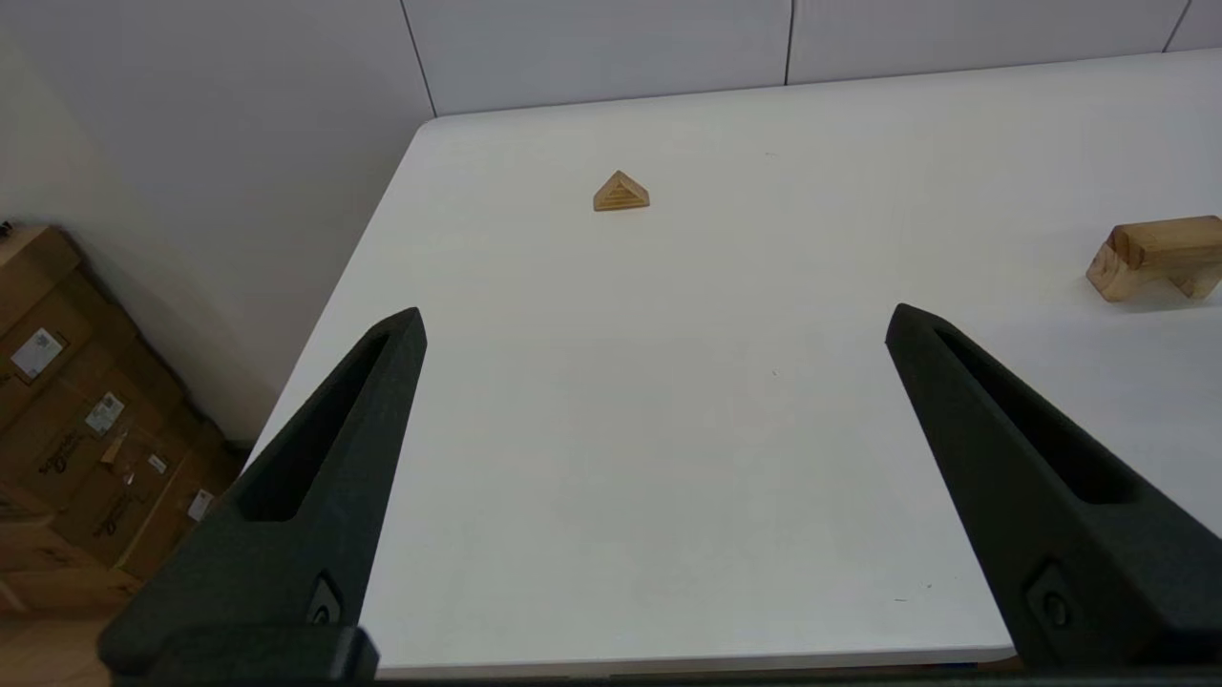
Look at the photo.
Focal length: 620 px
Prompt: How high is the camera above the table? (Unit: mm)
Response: 287 mm.

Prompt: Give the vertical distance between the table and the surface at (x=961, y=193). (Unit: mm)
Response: 0 mm.

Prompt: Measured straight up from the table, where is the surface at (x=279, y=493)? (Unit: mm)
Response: 223 mm.

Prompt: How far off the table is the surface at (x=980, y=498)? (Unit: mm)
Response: 202 mm.

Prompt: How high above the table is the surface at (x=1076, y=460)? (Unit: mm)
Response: 213 mm.

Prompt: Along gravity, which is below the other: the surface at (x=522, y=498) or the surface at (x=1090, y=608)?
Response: The surface at (x=522, y=498).

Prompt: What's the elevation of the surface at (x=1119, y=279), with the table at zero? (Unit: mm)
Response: 21 mm.

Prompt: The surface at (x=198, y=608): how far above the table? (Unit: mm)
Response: 230 mm.

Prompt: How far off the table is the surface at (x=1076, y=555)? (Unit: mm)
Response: 214 mm.

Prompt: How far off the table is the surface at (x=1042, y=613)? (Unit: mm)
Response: 203 mm.

